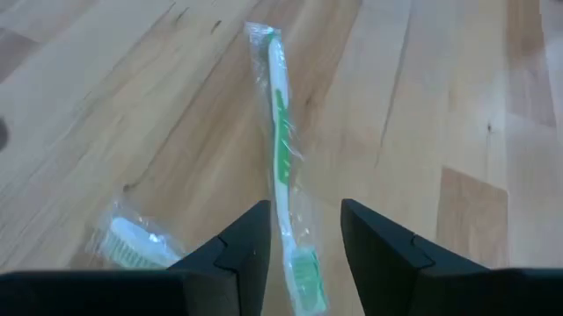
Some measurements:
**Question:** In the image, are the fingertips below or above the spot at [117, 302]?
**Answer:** above

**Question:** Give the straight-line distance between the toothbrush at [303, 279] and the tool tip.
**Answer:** about 4.7 cm

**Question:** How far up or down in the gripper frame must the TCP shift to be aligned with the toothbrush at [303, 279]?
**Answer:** down 4.5 cm

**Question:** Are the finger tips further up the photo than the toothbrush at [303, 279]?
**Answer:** yes

